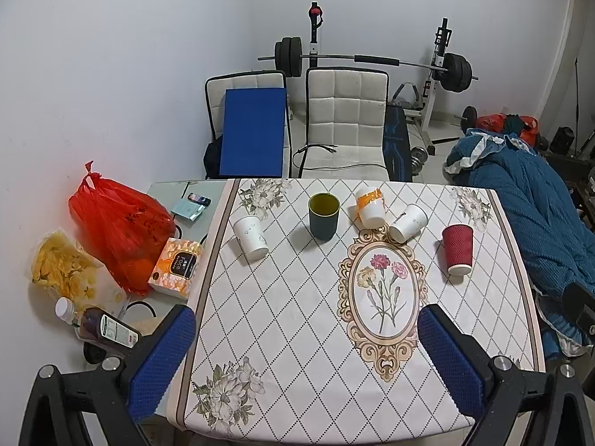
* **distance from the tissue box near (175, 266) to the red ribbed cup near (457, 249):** 0.660m.
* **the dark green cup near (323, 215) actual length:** 0.122m.
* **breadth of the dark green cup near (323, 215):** 0.066m.
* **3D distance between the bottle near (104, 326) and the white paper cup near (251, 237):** 0.382m.
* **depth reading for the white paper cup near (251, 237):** 0.610m.
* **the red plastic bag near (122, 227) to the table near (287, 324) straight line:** 0.438m.
